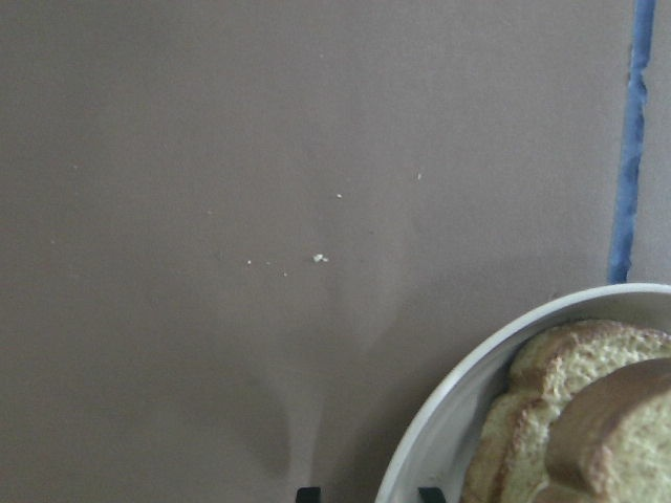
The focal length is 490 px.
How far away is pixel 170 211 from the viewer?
17.2 centimetres

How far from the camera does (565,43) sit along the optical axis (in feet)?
0.672

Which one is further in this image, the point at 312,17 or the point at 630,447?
the point at 312,17

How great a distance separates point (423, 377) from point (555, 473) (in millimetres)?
59

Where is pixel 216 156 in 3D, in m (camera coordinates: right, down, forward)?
(-0.043, -0.035, 0.175)

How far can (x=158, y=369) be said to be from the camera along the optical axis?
0.168 metres

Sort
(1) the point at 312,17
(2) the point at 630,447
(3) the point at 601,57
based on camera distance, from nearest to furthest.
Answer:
1. (2) the point at 630,447
2. (1) the point at 312,17
3. (3) the point at 601,57

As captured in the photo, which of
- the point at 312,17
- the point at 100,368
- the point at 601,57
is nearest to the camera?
the point at 100,368

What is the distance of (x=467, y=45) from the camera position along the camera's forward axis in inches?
7.73

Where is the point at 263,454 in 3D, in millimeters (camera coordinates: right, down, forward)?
(-26, 71, 172)

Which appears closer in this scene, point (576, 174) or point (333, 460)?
point (333, 460)

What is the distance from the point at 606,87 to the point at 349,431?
17.7cm

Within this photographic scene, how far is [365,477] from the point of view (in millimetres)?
178

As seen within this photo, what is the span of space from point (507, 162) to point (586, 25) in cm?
7.3

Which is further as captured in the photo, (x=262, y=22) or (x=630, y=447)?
(x=262, y=22)

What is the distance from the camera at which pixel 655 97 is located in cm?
21.2

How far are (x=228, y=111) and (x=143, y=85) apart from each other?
0.030 m

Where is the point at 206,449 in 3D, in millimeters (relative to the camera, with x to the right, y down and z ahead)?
(-45, 67, 169)

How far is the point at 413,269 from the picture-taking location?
0.612ft

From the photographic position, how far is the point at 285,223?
179mm

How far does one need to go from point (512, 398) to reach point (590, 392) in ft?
0.122

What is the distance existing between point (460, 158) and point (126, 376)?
0.482 feet

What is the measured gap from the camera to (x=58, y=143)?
16.6 cm
